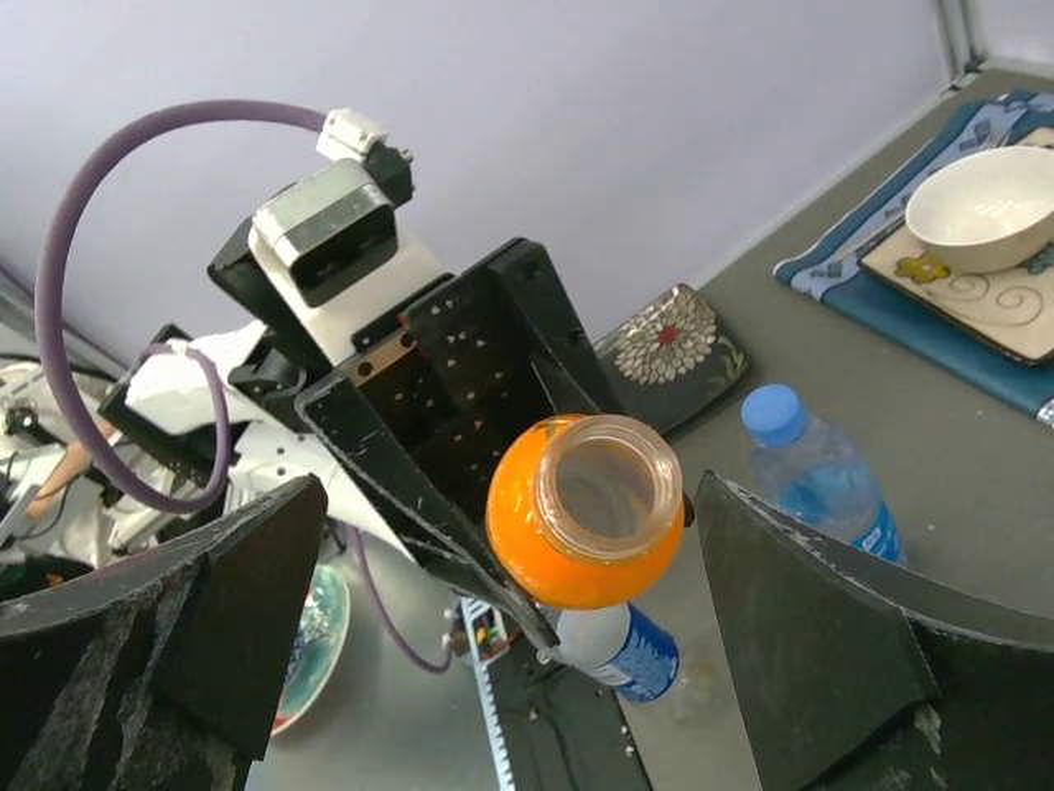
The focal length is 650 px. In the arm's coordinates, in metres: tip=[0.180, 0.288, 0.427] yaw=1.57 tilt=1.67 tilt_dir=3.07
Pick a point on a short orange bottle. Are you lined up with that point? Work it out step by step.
Short orange bottle: pixel (587, 490)
Where the gripper would land if lowered straight down: (581, 555)
Offset right in the image ~ 0.005 m
Offset up in the image ~ 0.017 m
Image right, in the arm's axes = (cos(yaw), sin(yaw)) = (cos(1.57), sin(1.57)) = (0.001, 1.000)
Image up, in the arm's axes = (-sin(yaw), cos(yaw)) = (-1.000, 0.001)
Move = offset right * image right + offset up * image up = 0.005 * (0.001, 1.000) + 0.017 * (-1.000, 0.001) = (-0.017, 0.005) m
Goal = tip + move = (0.180, 0.288) + (-0.017, 0.005) = (0.163, 0.293) m
Distance to move = sqrt((-0.017)**2 + 0.005**2) = 0.018 m
Lined up (within 0.02 m)? 0.018 < 0.02, so yes
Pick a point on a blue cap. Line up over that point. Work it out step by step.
Blue cap: pixel (774, 412)
Where the gripper would land if lowered straight down: (581, 555)
Offset right in the image ~ 0.047 m
Offset up in the image ~ 0.160 m
Image right, in the arm's axes = (cos(yaw), sin(yaw)) = (cos(1.57), sin(1.57)) = (0.001, 1.000)
Image up, in the arm's axes = (-sin(yaw), cos(yaw)) = (-1.000, 0.001)
Move = offset right * image right + offset up * image up = 0.047 * (0.001, 1.000) + 0.160 * (-1.000, 0.001) = (-0.160, 0.047) m
Goal = tip + move = (0.180, 0.288) + (-0.160, 0.047) = (0.020, 0.335) m
Distance to move = sqrt((-0.160)**2 + 0.047**2) = 0.167 m
Lined up before moving (within 0.02 m)? 0.167 >= 0.02, so no
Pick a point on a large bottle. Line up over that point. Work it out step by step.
Large bottle: pixel (811, 470)
Where the gripper would land if lowered straight down: (581, 555)
Offset right in the image ~ 0.051 m
Offset up in the image ~ 0.152 m
Image right, in the arm's axes = (cos(yaw), sin(yaw)) = (cos(1.57), sin(1.57)) = (0.001, 1.000)
Image up, in the arm's axes = (-sin(yaw), cos(yaw)) = (-1.000, 0.001)
Move = offset right * image right + offset up * image up = 0.051 * (0.001, 1.000) + 0.152 * (-1.000, 0.001) = (-0.152, 0.051) m
Goal = tip + move = (0.180, 0.288) + (-0.152, 0.051) = (0.028, 0.339) m
Distance to move = sqrt((-0.152)**2 + 0.051**2) = 0.160 m
Lined up before moving (within 0.02 m)? 0.160 >= 0.02, so no
